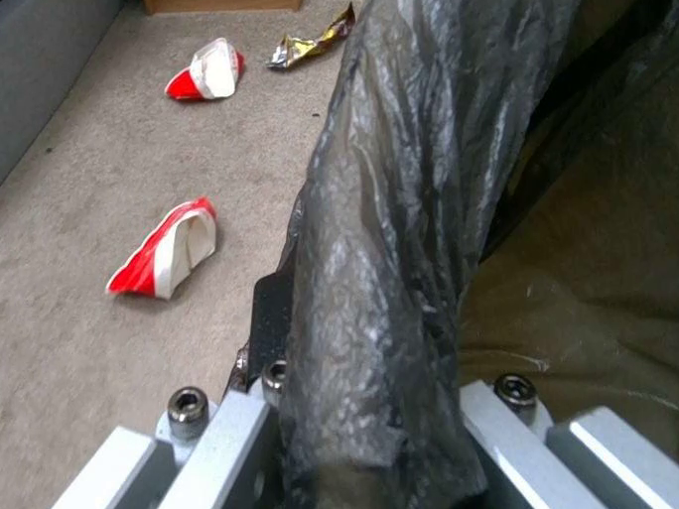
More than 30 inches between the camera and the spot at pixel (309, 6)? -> Yes.
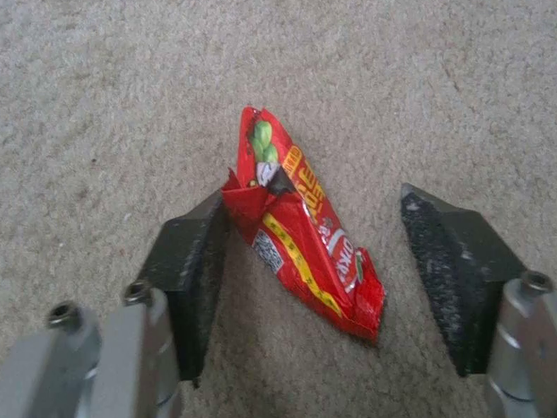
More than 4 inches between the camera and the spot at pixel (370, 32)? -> Yes.
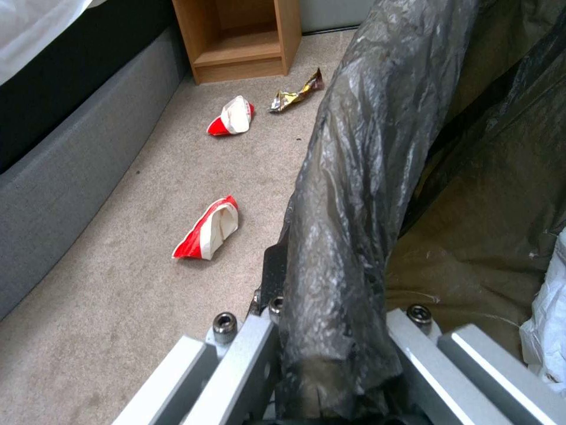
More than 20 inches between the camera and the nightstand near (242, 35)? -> Yes.
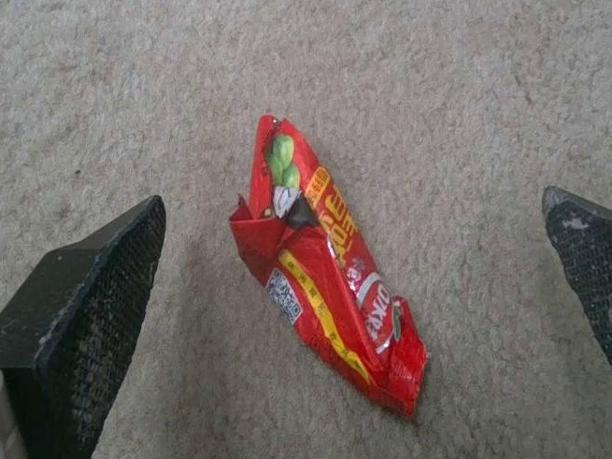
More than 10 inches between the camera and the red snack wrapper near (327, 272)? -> No.
